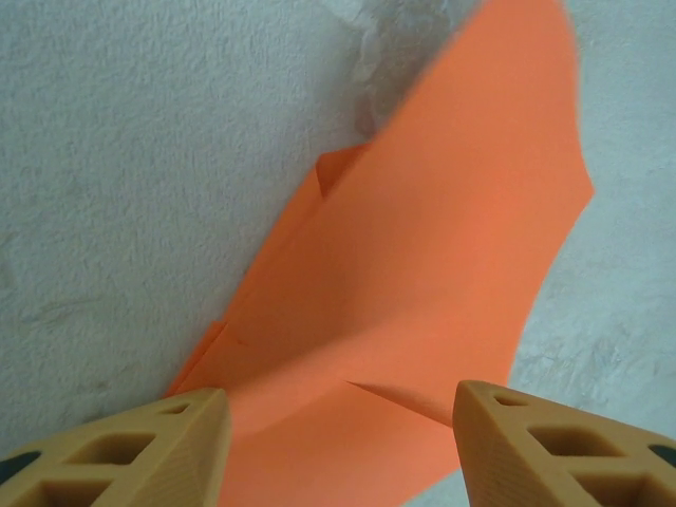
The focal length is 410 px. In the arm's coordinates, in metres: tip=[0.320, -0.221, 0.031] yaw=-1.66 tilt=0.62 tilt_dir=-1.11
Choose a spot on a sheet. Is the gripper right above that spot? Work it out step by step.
Sheet: at (444, 243)
Spot straight below the gripper: (310, 378)
Gap right in the picture ~ 0.042 m
Gap up in the picture ~ 0.033 m
Picture right, in the arm's axes = (cos(yaw), sin(yaw)) = (cos(-1.66), sin(-1.66)) = (-0.089, -0.996)
Picture up, in the arm's axes = (-sin(yaw), cos(yaw)) = (0.996, -0.089)
Move = gap right * picture right + gap up * picture up = 0.042 * (-0.089, -0.996) + 0.033 * (0.996, -0.089) = (0.029, -0.045) m
Target = tip + move = (0.320, -0.221) + (0.029, -0.045) = (0.349, -0.266) m
Distance to move = sqrt(0.029**2 + (-0.045)**2) = 0.054 m
Lined up (within 0.02 m)? 0.054 >= 0.02, so no
